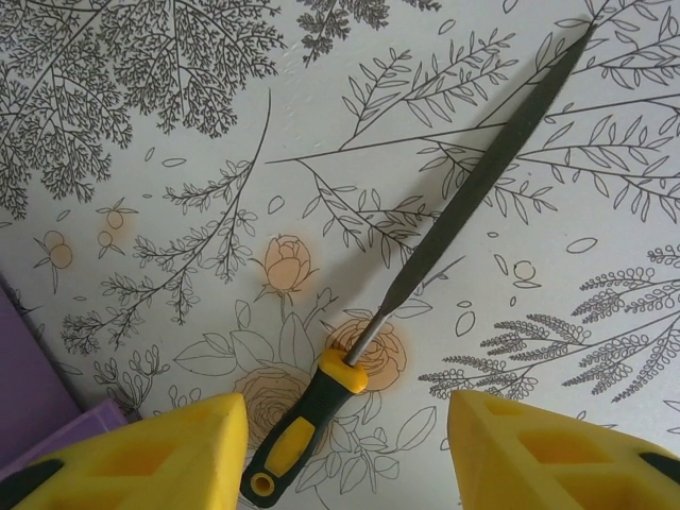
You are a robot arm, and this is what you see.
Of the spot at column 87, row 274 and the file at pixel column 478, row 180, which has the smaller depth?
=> The file at pixel column 478, row 180.
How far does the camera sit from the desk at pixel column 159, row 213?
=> 145 millimeters.
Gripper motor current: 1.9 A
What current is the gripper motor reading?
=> 1.9 A
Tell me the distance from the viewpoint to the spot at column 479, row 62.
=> 113 millimeters.
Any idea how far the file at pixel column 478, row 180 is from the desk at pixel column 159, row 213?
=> 106 millimeters.
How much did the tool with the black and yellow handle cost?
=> Can't tell from the photo.
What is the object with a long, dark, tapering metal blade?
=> It is a hand file.
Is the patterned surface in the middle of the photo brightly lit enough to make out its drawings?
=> Yes, the light is good enough to see the line drawings clearly.
